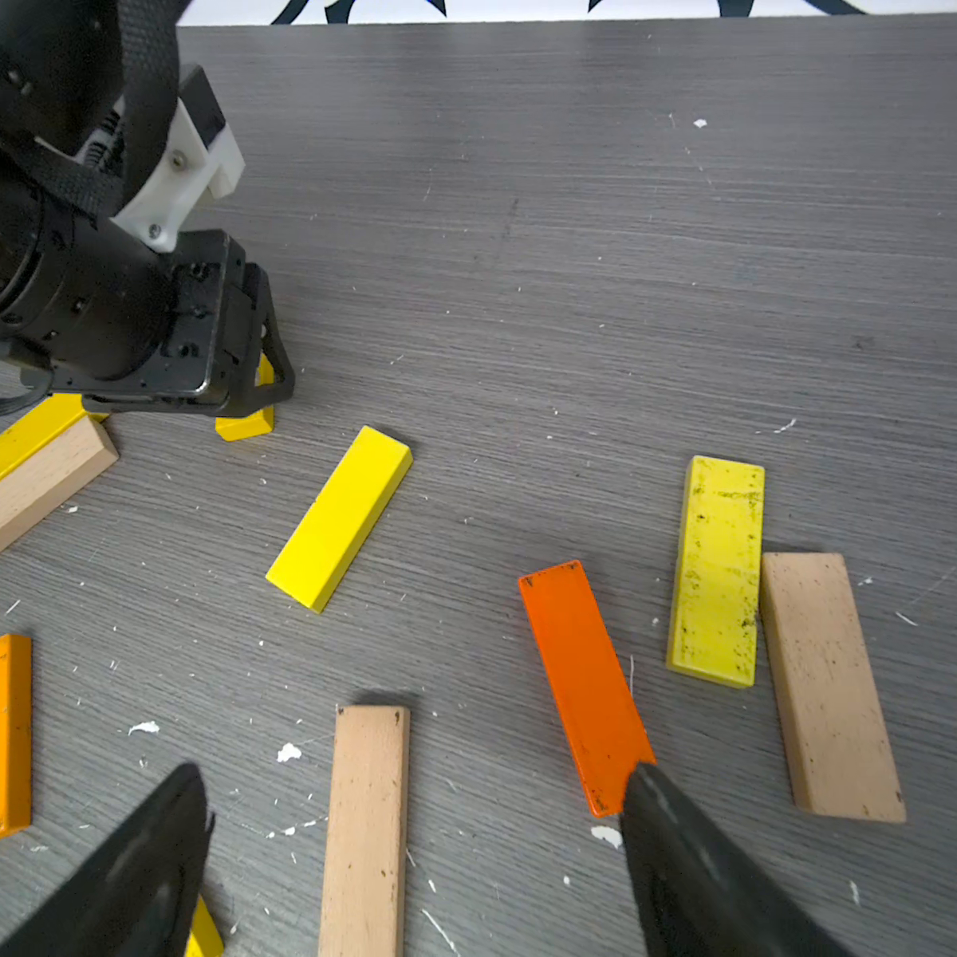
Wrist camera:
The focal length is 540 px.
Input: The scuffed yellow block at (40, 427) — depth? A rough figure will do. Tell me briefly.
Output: The depth is 335 millimetres.
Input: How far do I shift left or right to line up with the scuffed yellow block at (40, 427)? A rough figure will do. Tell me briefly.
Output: 244 millimetres to the left, roughly.
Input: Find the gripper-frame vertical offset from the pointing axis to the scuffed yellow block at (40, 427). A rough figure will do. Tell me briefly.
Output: It's 32 millimetres down in the gripper's frame.
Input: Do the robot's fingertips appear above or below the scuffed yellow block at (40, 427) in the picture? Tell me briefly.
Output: The robot's fingertips appear below the scuffed yellow block at (40, 427) in the picture.
